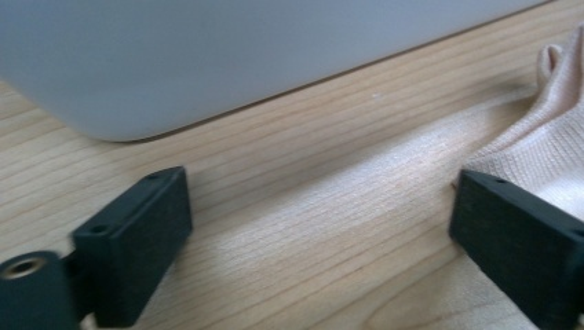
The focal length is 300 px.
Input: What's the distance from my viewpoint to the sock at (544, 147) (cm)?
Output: Approximately 9.3cm.
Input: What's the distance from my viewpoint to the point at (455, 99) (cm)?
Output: Approximately 12.5cm.
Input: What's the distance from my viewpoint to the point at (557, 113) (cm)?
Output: Approximately 9.4cm.
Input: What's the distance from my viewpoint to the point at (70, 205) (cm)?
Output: Approximately 10.3cm.
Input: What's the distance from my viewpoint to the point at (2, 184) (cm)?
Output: Approximately 10.6cm.
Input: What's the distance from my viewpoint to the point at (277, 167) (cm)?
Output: Approximately 11.0cm.
